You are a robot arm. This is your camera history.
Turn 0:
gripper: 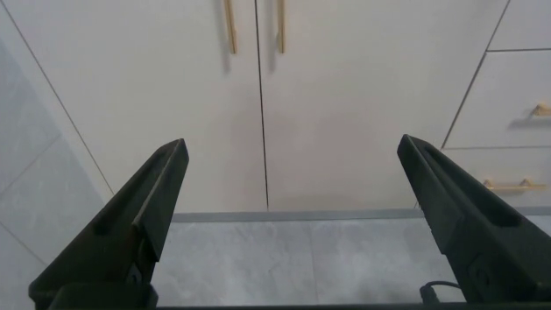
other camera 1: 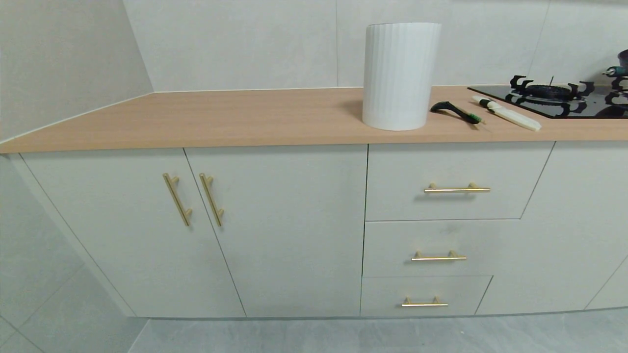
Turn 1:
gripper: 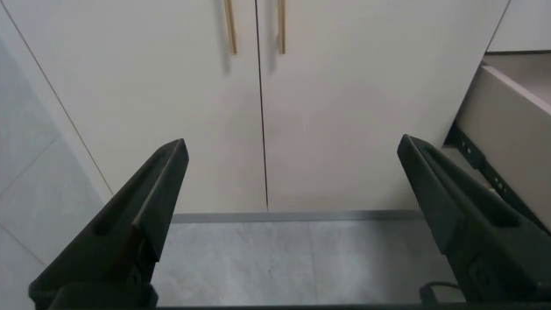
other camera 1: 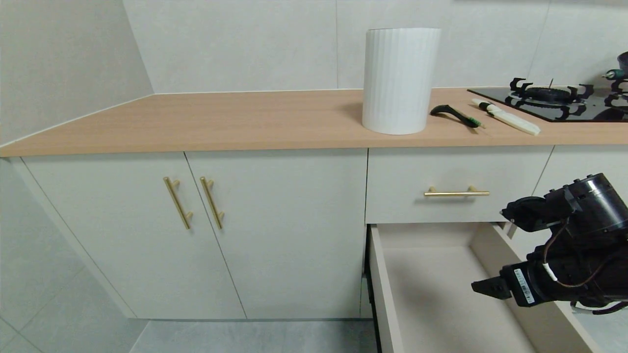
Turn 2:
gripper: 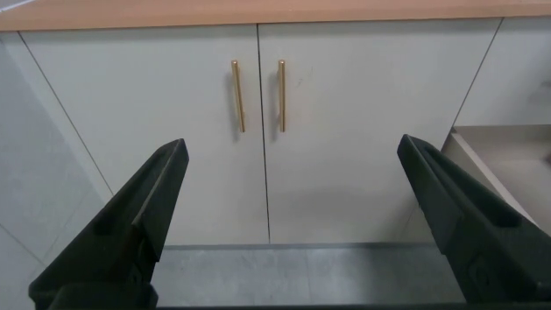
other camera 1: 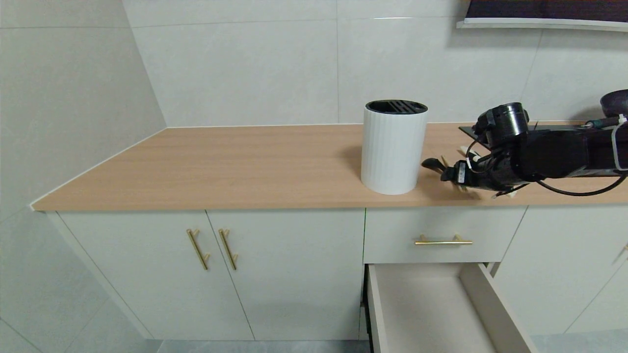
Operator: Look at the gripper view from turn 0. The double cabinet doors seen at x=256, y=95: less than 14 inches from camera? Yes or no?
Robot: no
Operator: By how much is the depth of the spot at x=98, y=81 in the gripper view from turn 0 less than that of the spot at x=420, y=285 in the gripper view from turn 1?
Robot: 7 inches
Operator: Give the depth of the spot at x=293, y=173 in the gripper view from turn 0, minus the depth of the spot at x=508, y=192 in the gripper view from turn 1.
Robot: 8 inches
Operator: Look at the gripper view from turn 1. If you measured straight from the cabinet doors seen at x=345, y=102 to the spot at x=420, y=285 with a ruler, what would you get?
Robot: about 20 inches
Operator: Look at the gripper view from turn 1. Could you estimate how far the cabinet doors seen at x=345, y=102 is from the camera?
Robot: about 22 inches
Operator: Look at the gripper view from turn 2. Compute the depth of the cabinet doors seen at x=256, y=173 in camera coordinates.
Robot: about 27 inches
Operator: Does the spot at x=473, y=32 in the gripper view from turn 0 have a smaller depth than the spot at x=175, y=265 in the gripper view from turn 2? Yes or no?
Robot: yes
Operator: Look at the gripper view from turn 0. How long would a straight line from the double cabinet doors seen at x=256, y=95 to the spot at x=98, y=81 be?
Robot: about 12 inches
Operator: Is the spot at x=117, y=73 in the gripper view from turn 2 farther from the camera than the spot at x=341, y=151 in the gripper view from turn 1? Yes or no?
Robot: no
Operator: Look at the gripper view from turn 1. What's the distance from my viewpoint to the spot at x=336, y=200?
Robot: about 29 inches
